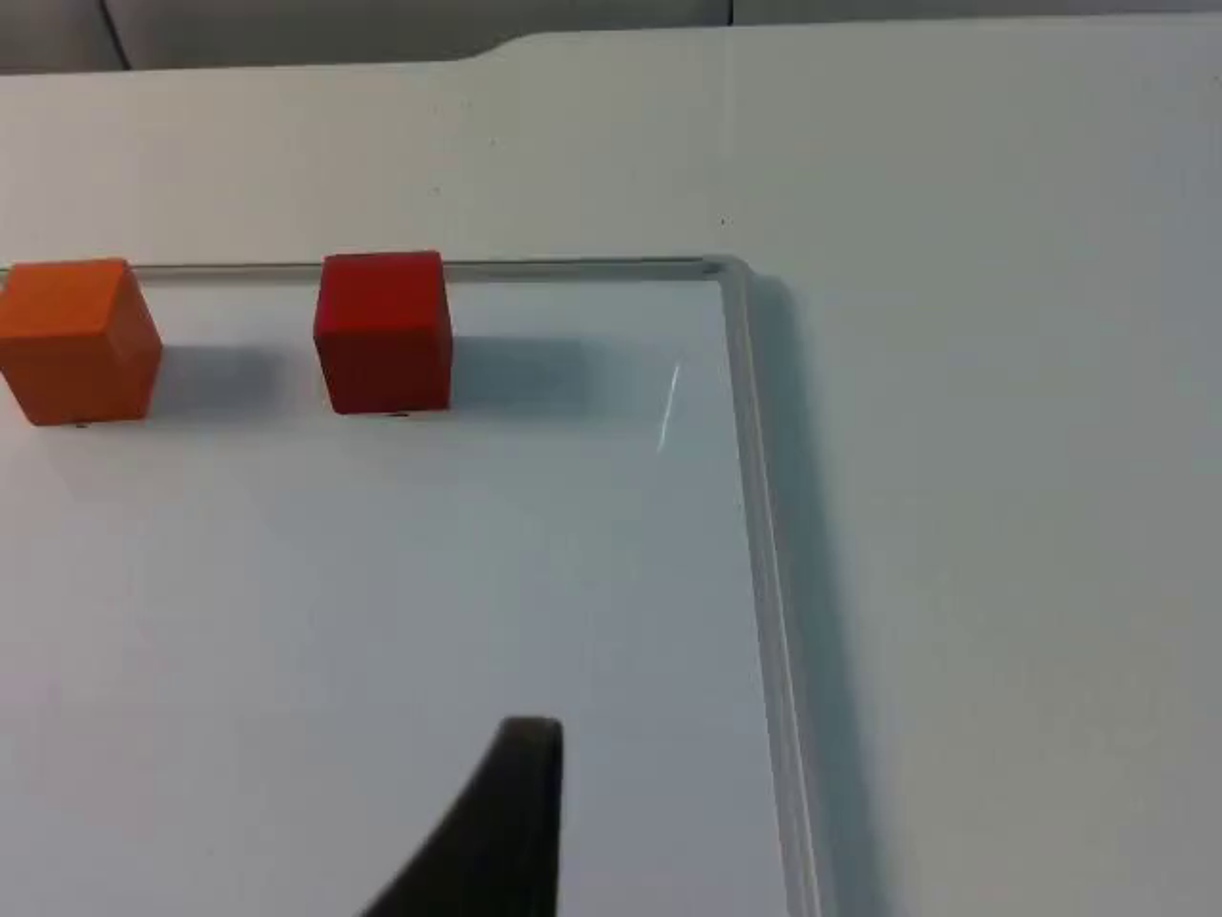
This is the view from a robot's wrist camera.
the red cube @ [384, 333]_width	5.7cm
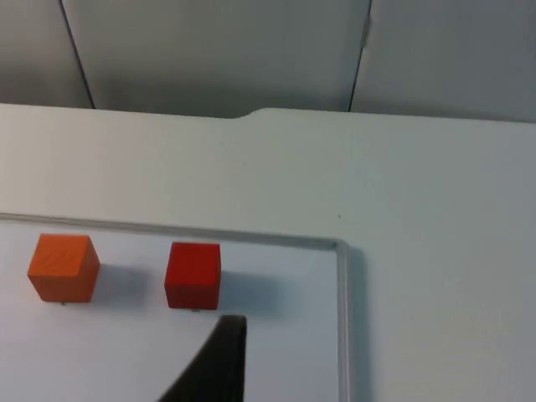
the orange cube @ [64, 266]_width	7.0cm
